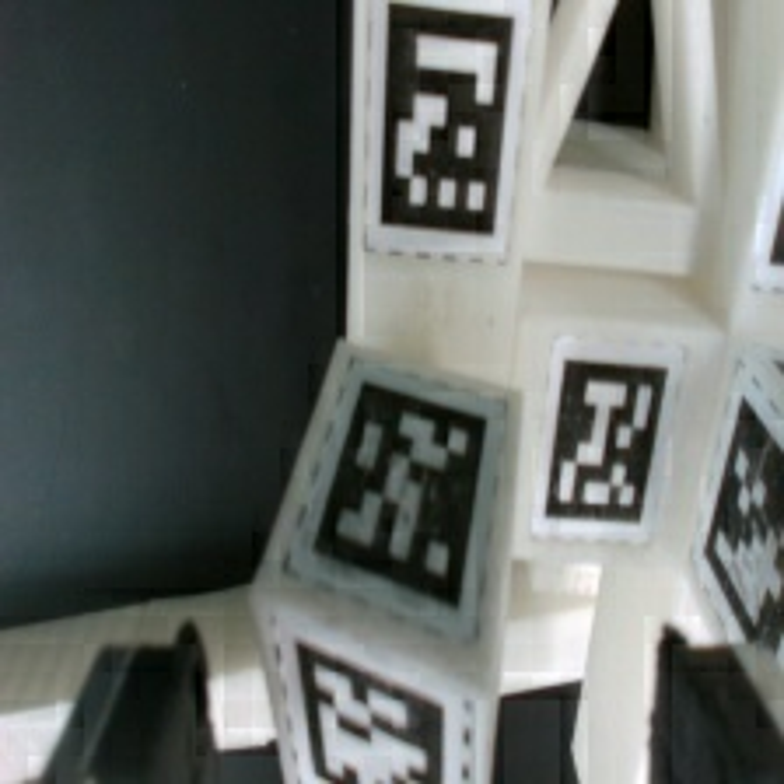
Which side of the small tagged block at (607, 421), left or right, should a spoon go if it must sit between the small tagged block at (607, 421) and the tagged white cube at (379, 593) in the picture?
left
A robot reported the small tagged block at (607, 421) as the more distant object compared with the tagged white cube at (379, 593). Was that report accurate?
yes
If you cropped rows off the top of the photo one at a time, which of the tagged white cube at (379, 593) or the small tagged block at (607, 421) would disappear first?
the small tagged block
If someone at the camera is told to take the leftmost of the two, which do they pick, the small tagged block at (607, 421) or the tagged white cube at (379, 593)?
the tagged white cube
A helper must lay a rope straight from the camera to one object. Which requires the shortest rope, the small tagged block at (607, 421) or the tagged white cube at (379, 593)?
the tagged white cube
